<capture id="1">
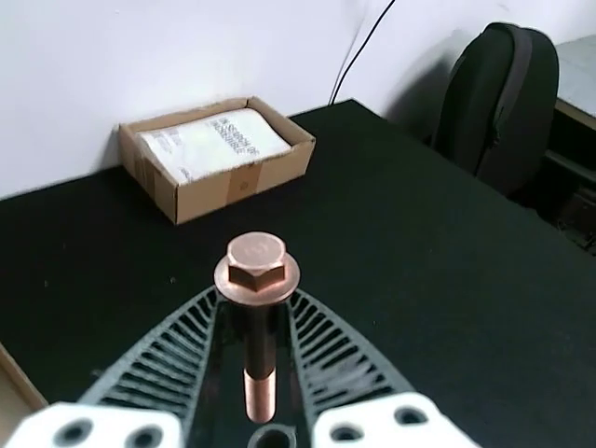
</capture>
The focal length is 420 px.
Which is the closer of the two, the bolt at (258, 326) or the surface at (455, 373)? the bolt at (258, 326)
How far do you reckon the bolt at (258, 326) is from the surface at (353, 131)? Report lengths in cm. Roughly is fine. 75 centimetres
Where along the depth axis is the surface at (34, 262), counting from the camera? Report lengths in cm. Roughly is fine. 44 centimetres
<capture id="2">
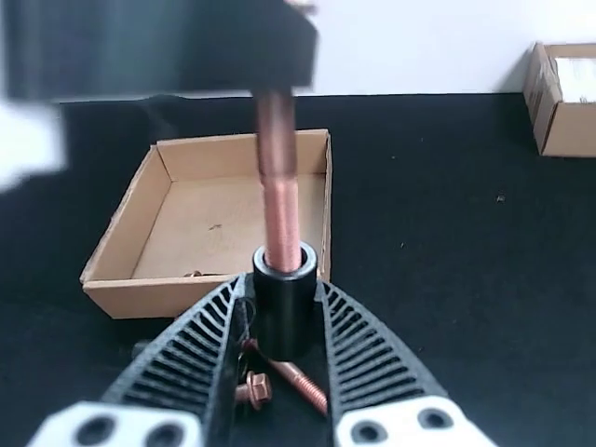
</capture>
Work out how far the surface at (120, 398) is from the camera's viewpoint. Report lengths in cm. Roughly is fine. 8 centimetres
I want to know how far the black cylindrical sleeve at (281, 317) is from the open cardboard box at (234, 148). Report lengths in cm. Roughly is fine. 30 centimetres
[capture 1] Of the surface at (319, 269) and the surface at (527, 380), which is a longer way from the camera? the surface at (319, 269)
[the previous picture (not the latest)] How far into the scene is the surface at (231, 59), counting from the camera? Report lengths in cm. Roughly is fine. 62 centimetres
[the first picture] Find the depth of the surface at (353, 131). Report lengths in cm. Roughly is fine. 83 centimetres
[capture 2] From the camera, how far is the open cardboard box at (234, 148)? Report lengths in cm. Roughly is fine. 40 centimetres
